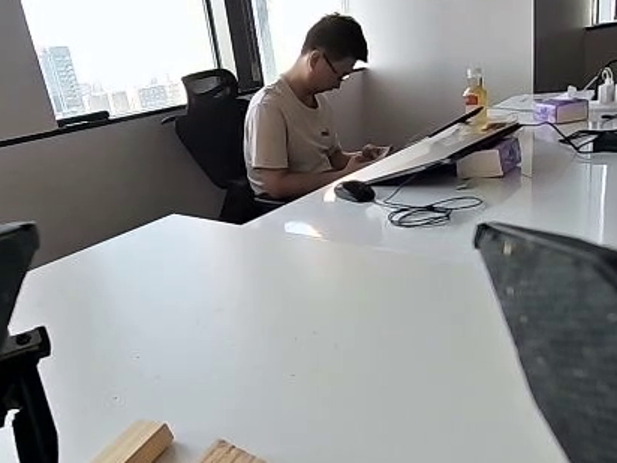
The nearer to the camera, of the spot at pixel [475, 349] and the spot at pixel [204, 280], is the spot at pixel [475, 349].
Of the spot at pixel [327, 207] and the spot at pixel [261, 262], the shallower in depth is the spot at pixel [261, 262].
The direct distance between the spot at pixel [204, 280] and the spot at pixel [276, 316] works out to 17.8 centimeters.
